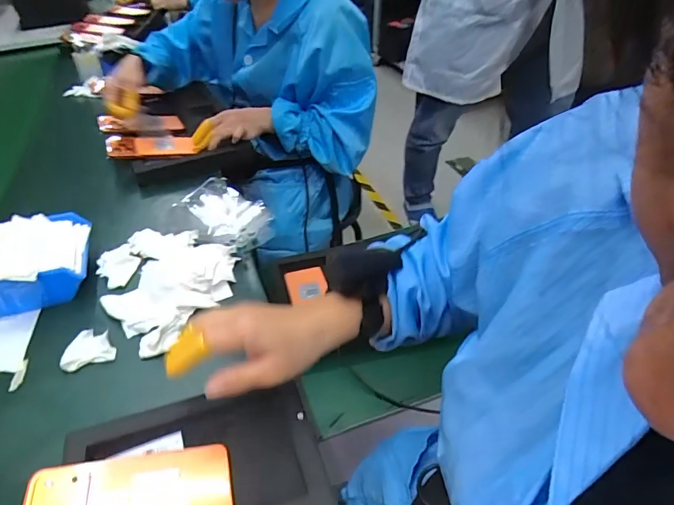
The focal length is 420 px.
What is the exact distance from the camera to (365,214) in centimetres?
200.5

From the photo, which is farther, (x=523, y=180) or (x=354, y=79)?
(x=354, y=79)

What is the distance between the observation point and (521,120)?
1440 mm

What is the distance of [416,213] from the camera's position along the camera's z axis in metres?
1.885

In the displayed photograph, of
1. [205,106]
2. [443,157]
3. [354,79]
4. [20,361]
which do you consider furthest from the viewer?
[443,157]

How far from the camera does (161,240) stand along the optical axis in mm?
604

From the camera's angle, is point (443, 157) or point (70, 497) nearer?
point (70, 497)

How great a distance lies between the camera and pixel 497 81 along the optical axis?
1298mm

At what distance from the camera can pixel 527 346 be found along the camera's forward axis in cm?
27.3

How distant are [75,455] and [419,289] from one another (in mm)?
351

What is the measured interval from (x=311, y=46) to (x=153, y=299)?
53.5cm

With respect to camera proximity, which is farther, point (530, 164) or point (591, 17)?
point (591, 17)

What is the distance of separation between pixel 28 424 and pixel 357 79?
726 millimetres

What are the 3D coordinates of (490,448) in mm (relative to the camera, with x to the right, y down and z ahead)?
(93, 120, 272)

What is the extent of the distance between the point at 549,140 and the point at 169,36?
34.72 inches

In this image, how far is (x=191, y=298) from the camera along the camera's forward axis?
520 millimetres

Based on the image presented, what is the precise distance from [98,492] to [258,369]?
0.527ft

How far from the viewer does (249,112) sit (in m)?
0.813

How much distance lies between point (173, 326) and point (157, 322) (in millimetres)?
25

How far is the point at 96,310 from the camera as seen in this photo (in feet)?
1.678

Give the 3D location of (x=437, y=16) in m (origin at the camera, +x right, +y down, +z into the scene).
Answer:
(0.271, -0.650, 1.201)

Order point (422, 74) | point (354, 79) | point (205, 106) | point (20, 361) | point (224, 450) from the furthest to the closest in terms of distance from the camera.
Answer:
point (422, 74) > point (205, 106) > point (354, 79) > point (20, 361) > point (224, 450)

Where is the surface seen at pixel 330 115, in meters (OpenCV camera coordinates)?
(-0.015, -0.268, 0.830)
